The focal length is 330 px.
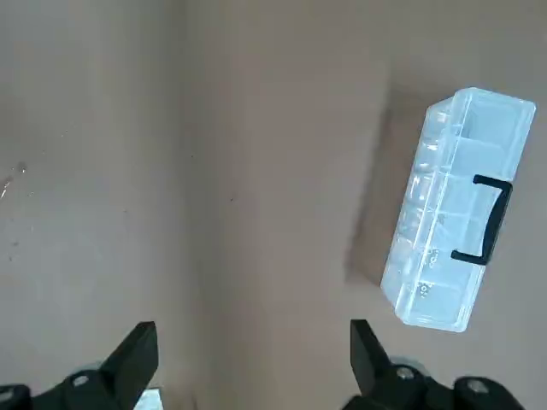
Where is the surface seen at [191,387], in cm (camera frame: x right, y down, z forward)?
(-16.2, 35.6, 64.5)

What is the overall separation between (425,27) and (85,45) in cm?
56.5

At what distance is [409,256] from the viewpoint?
0.514 metres

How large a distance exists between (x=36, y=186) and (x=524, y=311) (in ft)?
3.070

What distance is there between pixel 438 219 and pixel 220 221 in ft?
1.169

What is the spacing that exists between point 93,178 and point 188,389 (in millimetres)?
439

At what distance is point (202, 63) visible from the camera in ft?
1.802

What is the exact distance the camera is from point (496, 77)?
0.565m

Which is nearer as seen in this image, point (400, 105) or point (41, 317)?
point (400, 105)

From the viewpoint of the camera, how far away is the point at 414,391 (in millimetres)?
88

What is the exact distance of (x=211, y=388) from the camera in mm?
647

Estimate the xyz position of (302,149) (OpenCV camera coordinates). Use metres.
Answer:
(0.048, -0.100, 0.576)

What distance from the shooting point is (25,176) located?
1.873ft

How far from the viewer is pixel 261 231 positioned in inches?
23.57

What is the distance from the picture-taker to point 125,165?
0.573 m

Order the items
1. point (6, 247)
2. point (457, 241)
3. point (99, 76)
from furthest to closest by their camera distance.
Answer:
point (6, 247) > point (99, 76) > point (457, 241)

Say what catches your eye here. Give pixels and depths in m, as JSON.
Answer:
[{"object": "box", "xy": [453, 256], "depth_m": 0.498}]

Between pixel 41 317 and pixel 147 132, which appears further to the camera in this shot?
pixel 41 317
